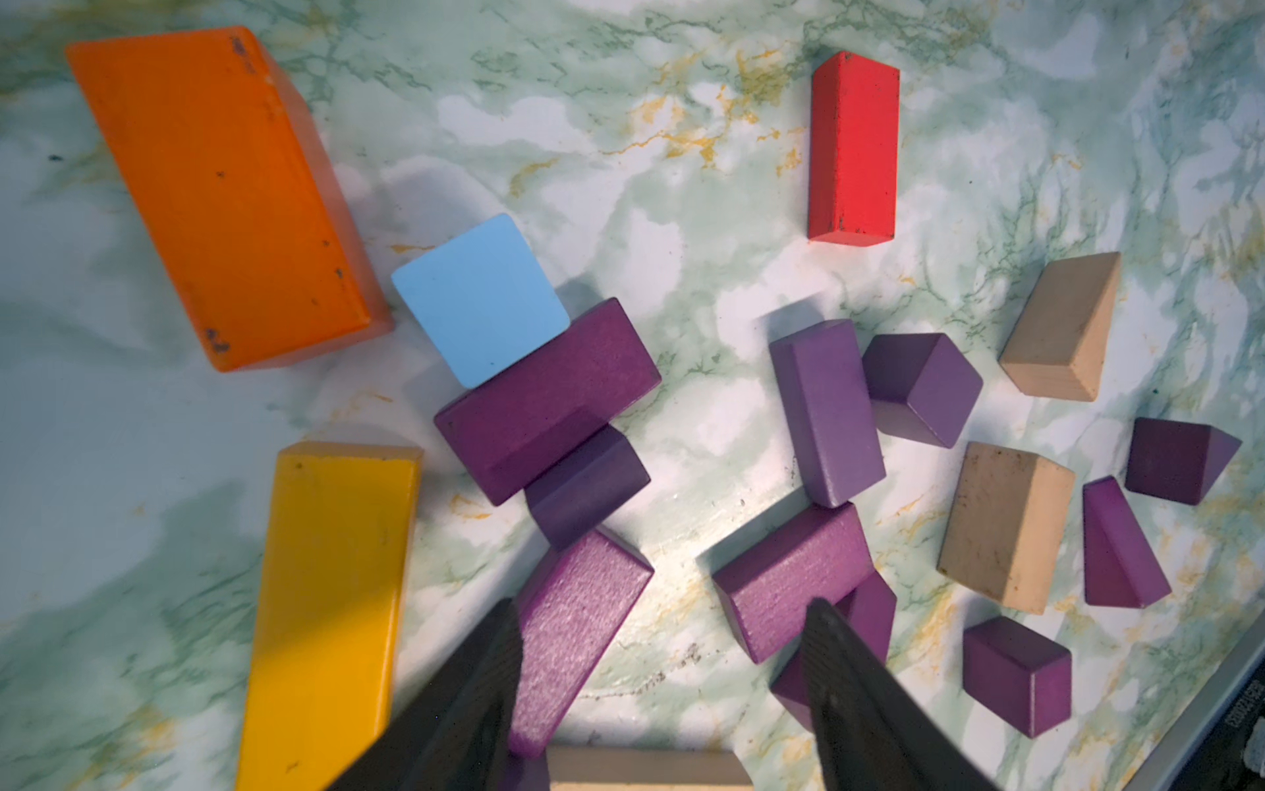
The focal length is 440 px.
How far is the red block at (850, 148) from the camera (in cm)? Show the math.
Real size ≈ 3.3 cm
Edges: (810, 147), (897, 150)
Apparent size = √((897 − 810)² + (150 − 147)²) = 87 px
Distance from the camera = focal length × real size ÷ apparent size = 440 × 3.3 ÷ 87 = 16.7 cm
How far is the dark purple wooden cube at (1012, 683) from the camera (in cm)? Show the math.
Real size ≈ 3.9 cm
Edges: (996, 713), (1039, 634)
Apparent size = √((1039 − 996)² + (713 − 634)²) = 90 px
Distance from the camera = focal length × real size ÷ apparent size = 440 × 3.9 ÷ 90 = 19.1 cm
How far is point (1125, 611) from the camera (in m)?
0.267
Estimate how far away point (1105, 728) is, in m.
0.264
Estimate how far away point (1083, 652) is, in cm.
25.2
